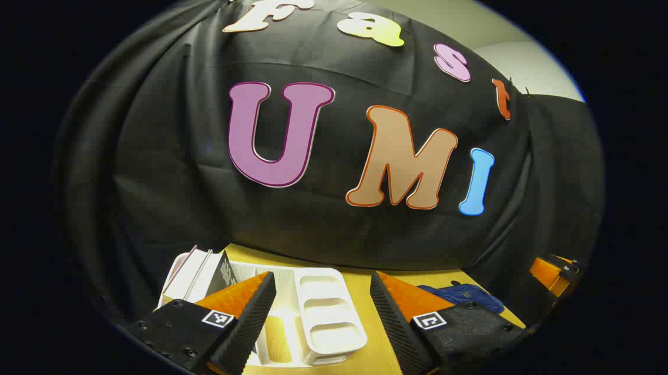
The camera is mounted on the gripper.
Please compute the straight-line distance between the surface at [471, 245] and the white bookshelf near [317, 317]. around 68.3 cm
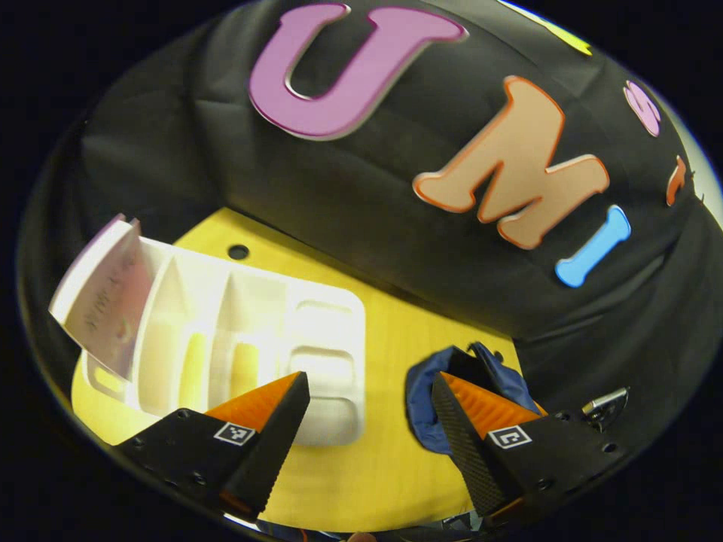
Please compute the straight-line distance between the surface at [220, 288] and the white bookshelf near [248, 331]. around 14.4 cm
